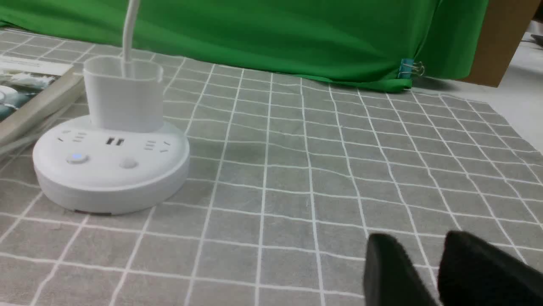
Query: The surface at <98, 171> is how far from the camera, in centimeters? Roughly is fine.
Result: Approximately 32 cm.
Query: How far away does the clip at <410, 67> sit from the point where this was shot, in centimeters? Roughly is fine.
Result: About 68 cm from the camera.
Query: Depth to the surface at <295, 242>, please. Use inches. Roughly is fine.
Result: 13 in or so.
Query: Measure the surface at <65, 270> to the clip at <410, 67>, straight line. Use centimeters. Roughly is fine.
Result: roughly 61 cm
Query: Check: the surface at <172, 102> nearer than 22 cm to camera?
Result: no
